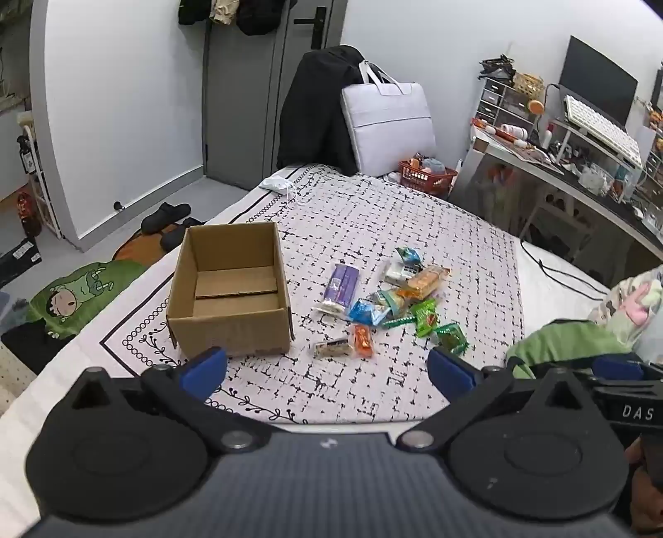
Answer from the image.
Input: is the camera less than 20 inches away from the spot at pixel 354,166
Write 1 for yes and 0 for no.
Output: 0
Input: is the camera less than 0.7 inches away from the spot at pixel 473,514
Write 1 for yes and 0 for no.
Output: 0
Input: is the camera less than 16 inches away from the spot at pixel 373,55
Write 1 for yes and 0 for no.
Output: 0
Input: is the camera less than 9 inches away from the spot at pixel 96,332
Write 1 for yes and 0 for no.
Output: 0
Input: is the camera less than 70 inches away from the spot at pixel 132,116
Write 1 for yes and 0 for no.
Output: 1
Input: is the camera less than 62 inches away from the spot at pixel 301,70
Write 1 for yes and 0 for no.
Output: 1
